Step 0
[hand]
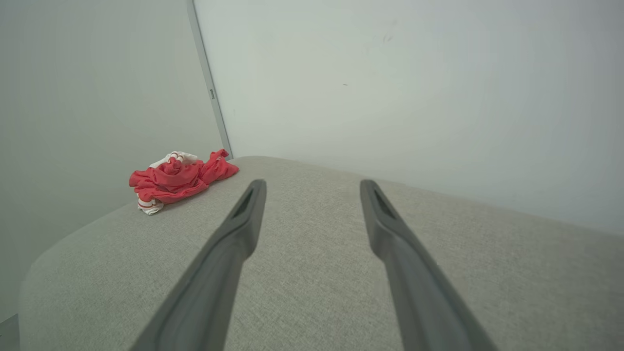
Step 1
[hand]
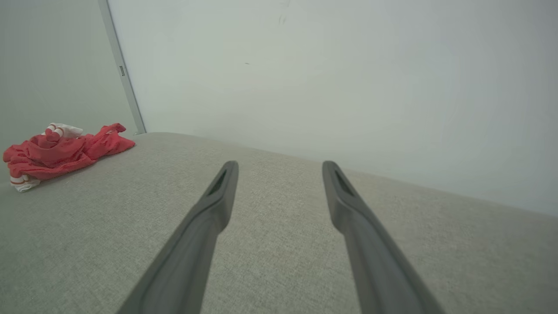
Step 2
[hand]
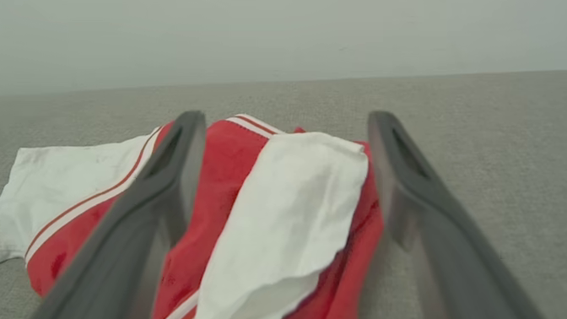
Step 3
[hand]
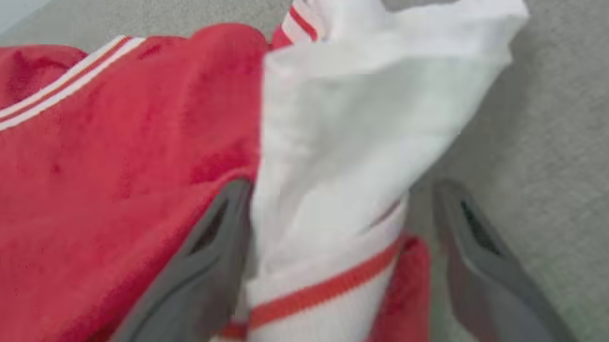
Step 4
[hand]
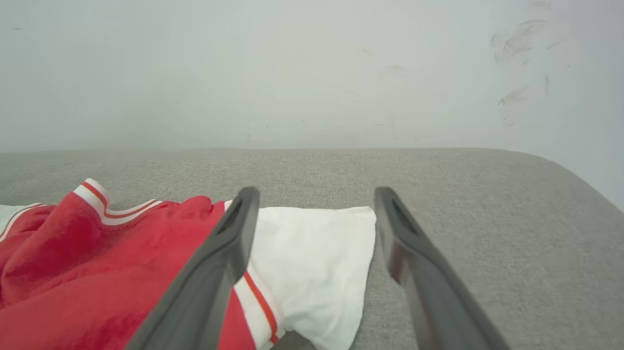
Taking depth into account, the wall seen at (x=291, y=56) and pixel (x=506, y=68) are 37 cm apart.
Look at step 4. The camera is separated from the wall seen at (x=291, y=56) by 49 cm.
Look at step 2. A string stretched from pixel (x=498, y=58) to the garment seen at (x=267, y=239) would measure 55 cm.
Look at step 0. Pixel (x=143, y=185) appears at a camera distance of 43 cm.
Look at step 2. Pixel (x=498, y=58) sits 60 cm from the camera.
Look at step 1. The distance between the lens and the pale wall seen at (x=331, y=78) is 48 cm.
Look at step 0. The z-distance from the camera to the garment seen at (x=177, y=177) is 43 cm.
